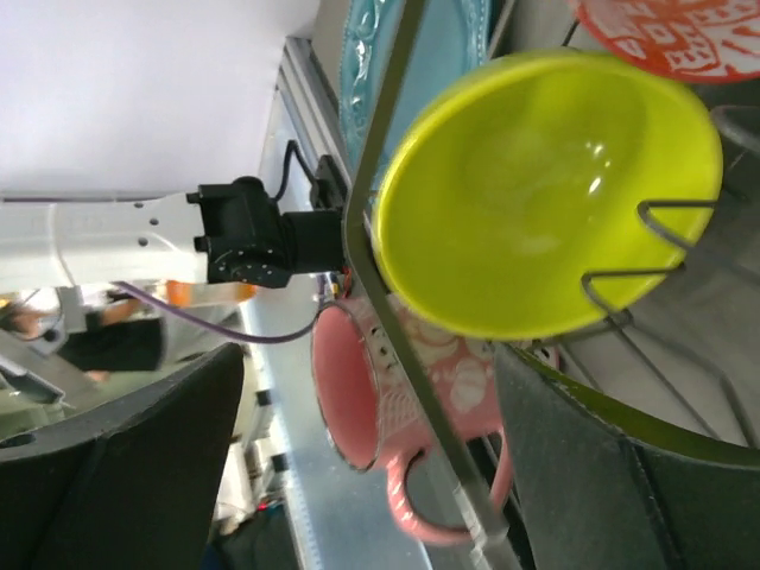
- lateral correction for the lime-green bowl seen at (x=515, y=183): Right.
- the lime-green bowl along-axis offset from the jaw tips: 2.5 in.
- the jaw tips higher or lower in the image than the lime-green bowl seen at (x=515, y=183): Lower.
